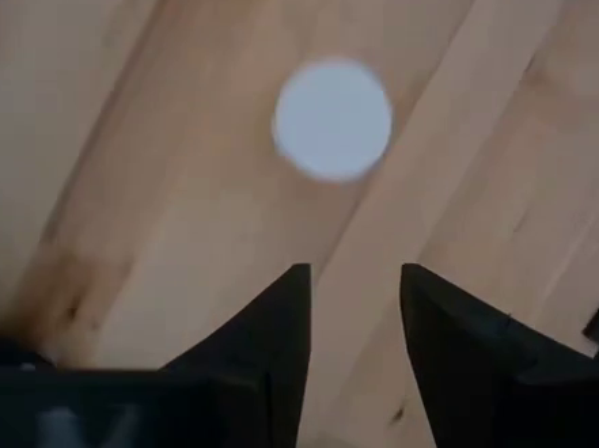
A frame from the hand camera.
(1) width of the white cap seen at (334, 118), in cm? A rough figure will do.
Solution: About 5 centimetres.
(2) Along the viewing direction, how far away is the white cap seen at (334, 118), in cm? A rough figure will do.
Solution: About 17 centimetres.
